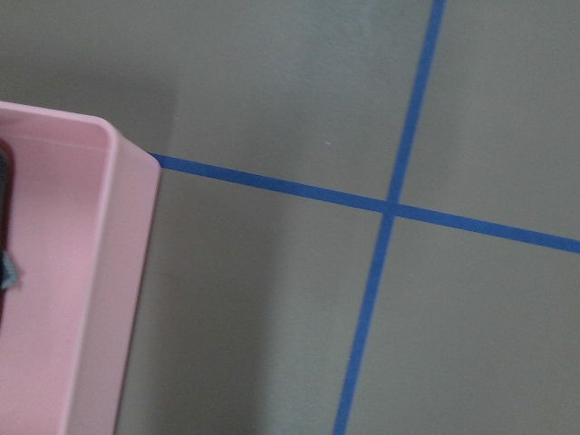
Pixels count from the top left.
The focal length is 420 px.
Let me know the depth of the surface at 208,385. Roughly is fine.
Around 34 cm
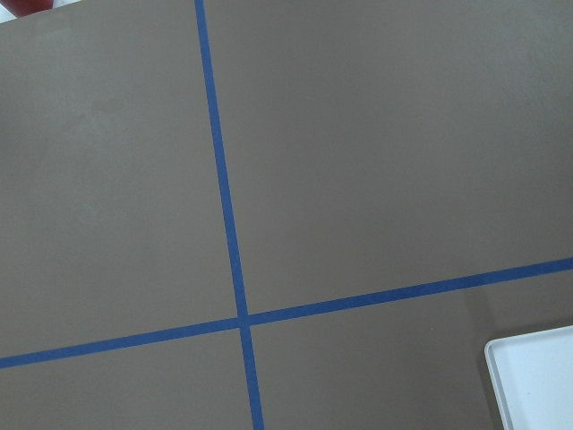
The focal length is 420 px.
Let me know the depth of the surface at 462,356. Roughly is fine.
Around 36 cm
